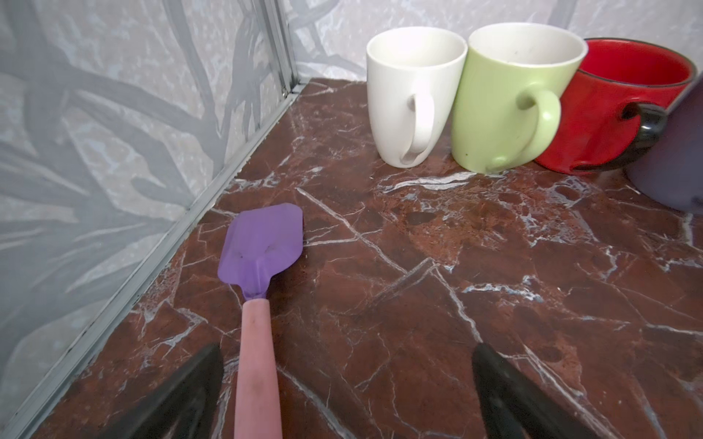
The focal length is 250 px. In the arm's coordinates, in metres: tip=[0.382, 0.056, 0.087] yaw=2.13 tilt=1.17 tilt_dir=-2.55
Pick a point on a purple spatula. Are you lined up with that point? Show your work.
Purple spatula: pixel (262, 249)
Spot straight below the gripper: (357, 393)
Error right in the image ≈ -0.068 m
Error up in the image ≈ 0.085 m
Image right, in the arm's axes = (cos(yaw), sin(yaw)) = (cos(2.13), sin(2.13)) = (-0.531, 0.848)
Image up, in the arm's axes = (-sin(yaw), cos(yaw)) = (-0.848, -0.531)
Move = error right · image right + error up · image up = -0.068 · (-0.531, 0.848) + 0.085 · (-0.848, -0.531) = (-0.036, -0.103) m
New position = tip + move = (0.382, 0.056) + (-0.036, -0.103) = (0.346, -0.047) m
Length of the move = √((-0.036)² + (-0.103)²) = 0.109 m
Lined up (within 0.02 m)? 0.109 ≥ 0.02, so no
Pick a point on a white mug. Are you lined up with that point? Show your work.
White mug: pixel (416, 58)
Spot straight below the gripper: (357, 393)
Error right in the image ≈ 0.068 m
Error up in the image ≈ 0.239 m
Image right, in the arm's axes = (cos(yaw), sin(yaw)) = (cos(2.13), sin(2.13)) = (-0.531, 0.848)
Image up, in the arm's axes = (-sin(yaw), cos(yaw)) = (-0.848, -0.531)
Move = error right · image right + error up · image up = 0.068 · (-0.531, 0.848) + 0.239 · (-0.848, -0.531) = (-0.239, -0.069) m
New position = tip + move = (0.382, 0.056) + (-0.239, -0.069) = (0.143, -0.013) m
Length of the move = √((-0.239)² + (-0.069)²) = 0.249 m
Lined up (within 0.02 m)? 0.249 ≥ 0.02, so no
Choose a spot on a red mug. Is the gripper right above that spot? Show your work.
Red mug: pixel (606, 130)
Spot straight below the gripper: (357, 393)
Error right in the image ≈ 0.213 m
Error up in the image ≈ 0.158 m
Image right, in the arm's axes = (cos(yaw), sin(yaw)) = (cos(2.13), sin(2.13)) = (-0.531, 0.848)
Image up, in the arm's axes = (-sin(yaw), cos(yaw)) = (-0.848, -0.531)
Move = error right · image right + error up · image up = 0.213 · (-0.531, 0.848) + 0.158 · (-0.848, -0.531) = (-0.247, 0.097) m
New position = tip + move = (0.382, 0.056) + (-0.247, 0.097) = (0.135, 0.153) m
Length of the move = √((-0.247)² + 0.097²) = 0.265 m
Lined up (within 0.02 m)? 0.265 ≥ 0.02, so no
